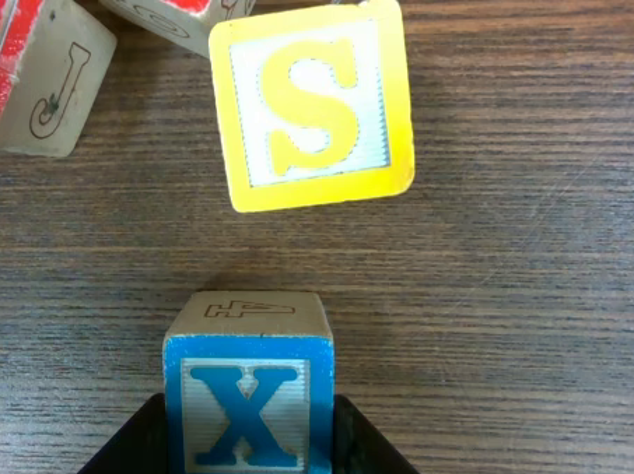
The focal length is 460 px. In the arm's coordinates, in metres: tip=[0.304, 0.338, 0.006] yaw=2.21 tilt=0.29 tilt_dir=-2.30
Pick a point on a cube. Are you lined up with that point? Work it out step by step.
Cube: pixel (249, 361)
Going straight down, the gripper lands at: (249, 417)
Offset right in the image ≈ 0.001 m
Offset up in the image ≈ 0.018 m
Image right, in the arm's axes = (cos(yaw), sin(yaw)) = (cos(2.21), sin(2.21)) = (-0.597, 0.803)
Image up, in the arm's axes = (-sin(yaw), cos(yaw)) = (-0.803, -0.597)
Move = offset right * image right + offset up * image up = 0.001 * (-0.597, 0.803) + 0.018 * (-0.803, -0.597) = (-0.015, -0.010) m
Target = tip + move = (0.304, 0.338) + (-0.015, -0.010) = (0.289, 0.328) m
Length of the move = sqrt((-0.015)^2 + (-0.010)^2) = 0.018 m
Lined up (within 0.02 m)? 0.018 < 0.02, so yes
